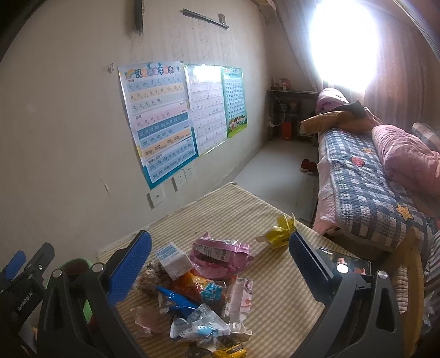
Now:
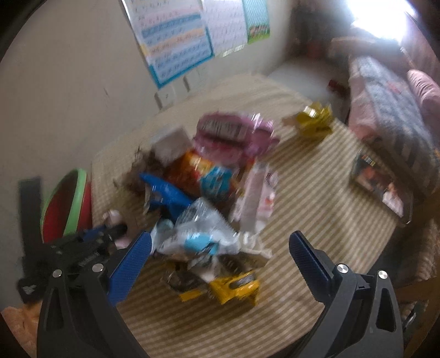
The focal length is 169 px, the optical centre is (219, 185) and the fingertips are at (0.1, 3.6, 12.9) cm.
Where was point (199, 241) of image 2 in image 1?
[206, 330]
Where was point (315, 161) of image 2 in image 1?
[282, 265]
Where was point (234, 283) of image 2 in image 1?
[229, 351]
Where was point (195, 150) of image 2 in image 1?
[193, 269]
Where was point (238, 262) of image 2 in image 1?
[230, 339]
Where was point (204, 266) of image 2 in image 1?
[208, 343]
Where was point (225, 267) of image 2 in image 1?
[222, 343]
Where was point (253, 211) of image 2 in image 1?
[237, 309]
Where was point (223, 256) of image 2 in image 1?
[220, 337]
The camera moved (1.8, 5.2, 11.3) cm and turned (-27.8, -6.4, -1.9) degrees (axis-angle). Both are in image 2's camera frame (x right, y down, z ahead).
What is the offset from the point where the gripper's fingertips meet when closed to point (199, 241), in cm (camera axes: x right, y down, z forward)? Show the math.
In image 1: (206, 330)
Lens distortion: too large to triangulate
Depth by eye ≈ 13.9 cm
Right of the camera ≈ -1.7 cm
Down from the camera ≈ 4.8 cm
Offset = (right, down, depth) − fingertips = (-1.7, 4.8, 13.9) − (0.1, 3.6, 12.9) = (-1.8, 1.2, 1.0) cm
Between the fingers? maybe
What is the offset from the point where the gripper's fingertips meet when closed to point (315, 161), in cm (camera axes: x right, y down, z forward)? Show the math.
In image 1: (282, 265)
Lens distortion: too large to triangulate
Depth by eye ≈ 24.7 cm
Right of the camera ≈ 15.9 cm
Down from the camera ≈ -4.0 cm
Offset = (right, down, depth) − fingertips = (15.9, -4.0, 24.7) − (0.1, 3.6, 12.9) = (15.8, -7.6, 11.8) cm
Between the fingers? no
